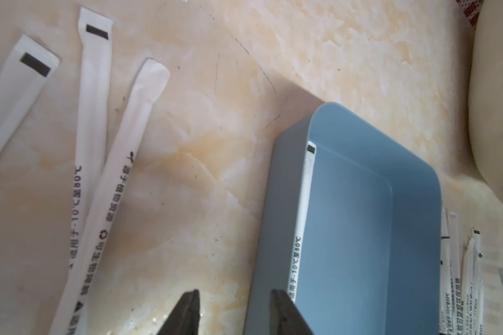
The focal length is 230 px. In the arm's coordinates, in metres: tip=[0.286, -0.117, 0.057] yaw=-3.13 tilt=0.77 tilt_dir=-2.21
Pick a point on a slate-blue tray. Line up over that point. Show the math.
Slate-blue tray: pixel (367, 302)
Spot straight below the gripper: (192, 274)
Offset right in the picture ≈ 0.171 m
Offset up in the picture ≈ -0.047 m
Picture right, in the arm's axes = (cos(yaw), sin(yaw)) = (cos(-3.13), sin(-3.13)) = (-1.000, -0.012)
Picture up, in the arm's axes = (-sin(yaw), cos(yaw)) = (0.012, -1.000)
Move = offset right * picture right + offset up * picture up = 0.171 * (-1.000, -0.012) + (-0.047) * (0.012, -1.000) = (-0.172, 0.045) m
Target = tip + move = (0.286, -0.117) + (-0.172, 0.045) = (0.114, -0.072) m
Length of the move = sqrt((-0.172)^2 + 0.045^2) = 0.178 m
Lined up before moving (within 0.02 m)? 0.178 >= 0.02, so no
